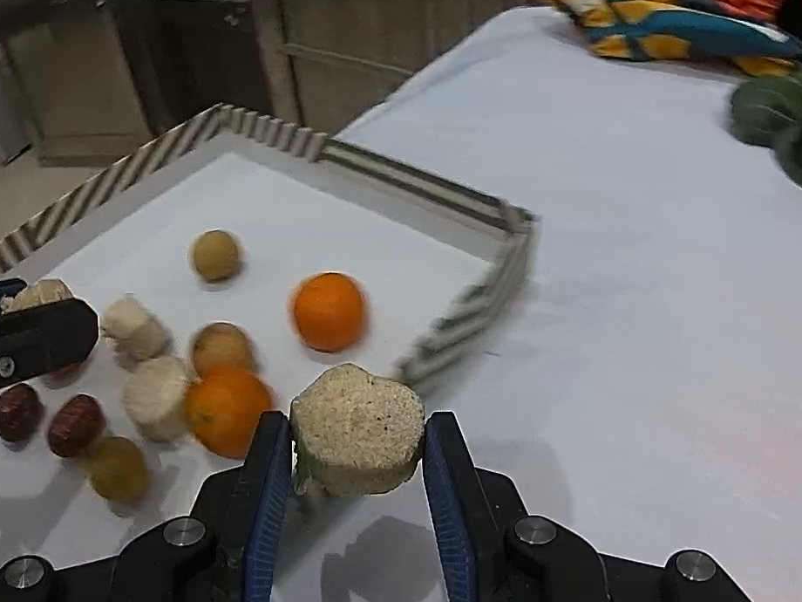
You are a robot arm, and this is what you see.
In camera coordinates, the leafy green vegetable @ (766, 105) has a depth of 286 mm.
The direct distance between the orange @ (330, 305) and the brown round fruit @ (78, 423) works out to 114 mm.
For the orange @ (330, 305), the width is 30 mm.
